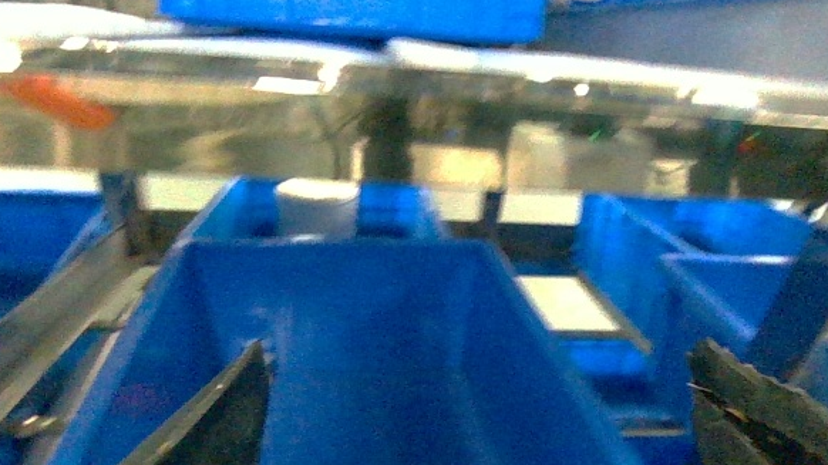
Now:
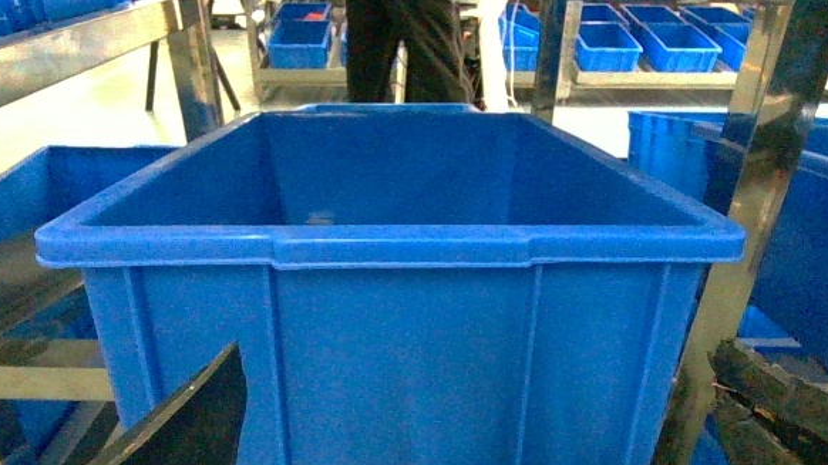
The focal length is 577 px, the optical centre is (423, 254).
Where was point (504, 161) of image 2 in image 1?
[460, 291]
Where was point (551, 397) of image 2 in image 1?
out of view
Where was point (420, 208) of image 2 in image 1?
[368, 336]
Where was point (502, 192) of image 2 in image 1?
[457, 321]
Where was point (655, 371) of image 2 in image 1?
out of view
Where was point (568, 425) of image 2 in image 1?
out of view
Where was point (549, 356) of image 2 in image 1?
out of view
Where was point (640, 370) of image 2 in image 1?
out of view
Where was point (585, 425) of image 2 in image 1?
out of view
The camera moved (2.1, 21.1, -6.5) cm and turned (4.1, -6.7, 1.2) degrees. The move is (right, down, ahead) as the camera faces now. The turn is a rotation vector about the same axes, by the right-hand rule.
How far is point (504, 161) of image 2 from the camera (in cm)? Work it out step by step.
Same point in image 1: (460, 291)
Lens distortion: small
Corrected for the turn = (460, 291) rotated by (-4.1, 6.7, -1.2) degrees = (530, 332)
Disparity in y = 332 − 161 = 171 px
Pixels from centre = 332 − 254 = 78 px
Depth = (focal length × move down − pixels from centre × move ahead) ÷ disparity = (577 × 21.1 − 78 × (-6.5)) ÷ 171 = (12174.7 − (-507)) ÷ 171 = 12681.7 ÷ 171 = 74.2 cm
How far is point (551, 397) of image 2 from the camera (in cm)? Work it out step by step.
Same point in image 1: out of view, so can't triangulate
Depth by eye ≈ 32.6 cm
